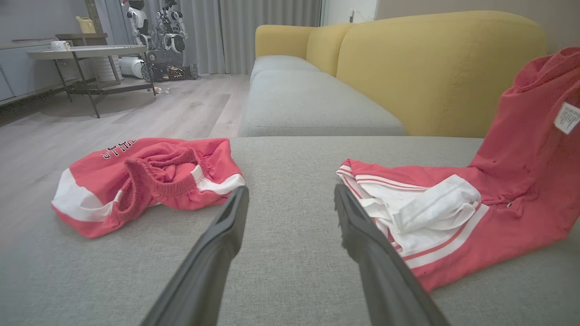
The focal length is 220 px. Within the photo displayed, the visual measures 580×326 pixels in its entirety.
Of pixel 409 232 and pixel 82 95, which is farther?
pixel 82 95

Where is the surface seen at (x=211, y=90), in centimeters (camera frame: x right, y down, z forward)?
(-86.7, -91.5, 246.0)

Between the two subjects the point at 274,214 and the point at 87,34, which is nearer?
the point at 274,214

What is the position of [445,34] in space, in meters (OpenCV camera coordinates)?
(0.465, -0.414, 0.638)

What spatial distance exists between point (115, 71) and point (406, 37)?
10.319 ft

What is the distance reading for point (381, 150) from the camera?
43.9 cm

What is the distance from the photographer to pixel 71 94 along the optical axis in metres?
2.10

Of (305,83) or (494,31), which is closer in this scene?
(494,31)

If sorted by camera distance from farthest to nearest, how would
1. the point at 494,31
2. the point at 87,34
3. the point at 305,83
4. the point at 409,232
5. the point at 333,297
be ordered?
the point at 87,34, the point at 305,83, the point at 494,31, the point at 409,232, the point at 333,297

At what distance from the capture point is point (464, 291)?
208 millimetres

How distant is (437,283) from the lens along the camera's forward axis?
0.21 m

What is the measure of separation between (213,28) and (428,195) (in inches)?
148.62

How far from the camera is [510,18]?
551 mm

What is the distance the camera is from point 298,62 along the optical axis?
2053 millimetres

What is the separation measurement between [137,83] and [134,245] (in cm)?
313.4

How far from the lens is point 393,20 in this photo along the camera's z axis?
994mm

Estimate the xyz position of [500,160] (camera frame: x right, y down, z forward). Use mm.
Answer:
(306, -18, 311)

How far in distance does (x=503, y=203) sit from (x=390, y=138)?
25.7cm

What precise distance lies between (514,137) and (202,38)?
379.8 centimetres

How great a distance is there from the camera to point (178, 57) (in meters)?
2.92

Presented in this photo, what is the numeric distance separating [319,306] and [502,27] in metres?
0.81

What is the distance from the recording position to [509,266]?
0.23 meters

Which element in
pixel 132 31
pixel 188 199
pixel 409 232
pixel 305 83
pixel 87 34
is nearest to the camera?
pixel 409 232
